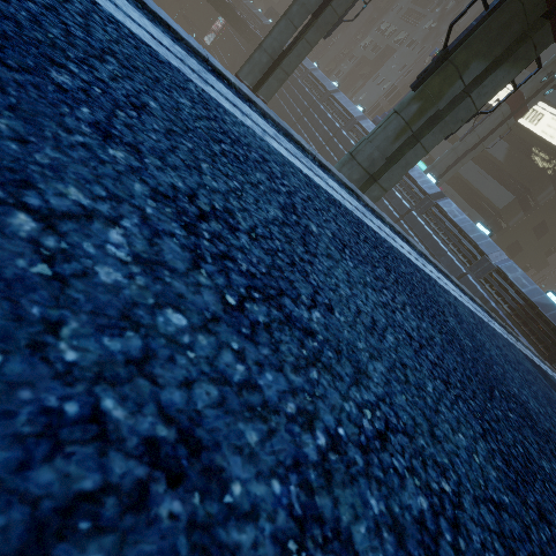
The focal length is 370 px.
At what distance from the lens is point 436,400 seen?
1332 mm

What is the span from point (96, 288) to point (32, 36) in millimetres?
819

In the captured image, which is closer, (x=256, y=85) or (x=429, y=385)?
(x=429, y=385)

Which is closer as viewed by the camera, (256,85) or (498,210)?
(256,85)

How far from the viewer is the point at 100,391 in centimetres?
46

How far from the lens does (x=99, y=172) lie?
767 mm

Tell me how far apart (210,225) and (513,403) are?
254 cm

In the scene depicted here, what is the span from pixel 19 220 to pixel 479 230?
24.6 metres

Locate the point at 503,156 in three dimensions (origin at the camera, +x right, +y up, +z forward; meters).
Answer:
(20.78, 11.22, 32.71)

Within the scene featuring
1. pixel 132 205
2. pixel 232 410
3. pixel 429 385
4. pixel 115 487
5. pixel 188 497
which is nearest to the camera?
pixel 115 487

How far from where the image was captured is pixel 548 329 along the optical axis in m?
17.2

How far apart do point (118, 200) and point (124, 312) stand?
287mm

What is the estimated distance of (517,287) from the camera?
18.7 meters

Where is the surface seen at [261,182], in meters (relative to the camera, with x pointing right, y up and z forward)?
(-0.07, 0.41, 1.57)

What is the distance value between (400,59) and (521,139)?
24.6 metres

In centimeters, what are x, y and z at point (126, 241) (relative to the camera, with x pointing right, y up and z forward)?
(-27, 7, 68)

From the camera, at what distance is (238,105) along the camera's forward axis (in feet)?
7.78

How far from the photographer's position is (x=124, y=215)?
0.73 meters

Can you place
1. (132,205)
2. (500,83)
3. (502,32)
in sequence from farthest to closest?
(500,83), (502,32), (132,205)

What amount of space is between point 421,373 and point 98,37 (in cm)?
170

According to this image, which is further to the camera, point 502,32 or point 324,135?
point 324,135

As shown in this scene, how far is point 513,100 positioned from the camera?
80.4ft

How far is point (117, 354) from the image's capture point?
0.51 metres
